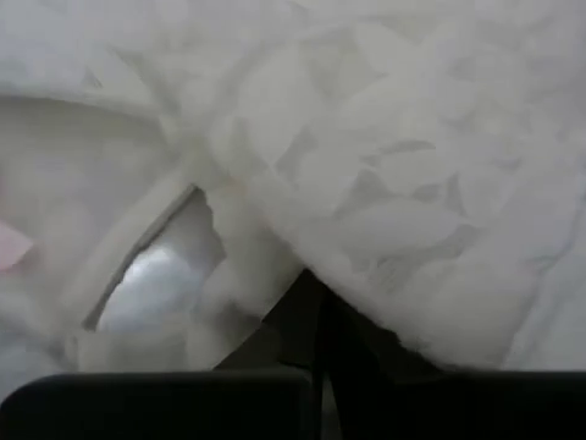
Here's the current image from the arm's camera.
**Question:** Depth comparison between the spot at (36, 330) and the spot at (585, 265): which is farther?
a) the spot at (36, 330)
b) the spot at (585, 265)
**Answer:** b

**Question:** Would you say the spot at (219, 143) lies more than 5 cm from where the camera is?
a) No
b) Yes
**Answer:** b

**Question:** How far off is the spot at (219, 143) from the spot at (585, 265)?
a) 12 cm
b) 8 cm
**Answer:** a

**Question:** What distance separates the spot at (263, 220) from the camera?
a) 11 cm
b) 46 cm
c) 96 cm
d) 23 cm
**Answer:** a

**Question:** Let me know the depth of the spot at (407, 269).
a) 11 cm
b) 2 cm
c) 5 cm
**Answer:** a

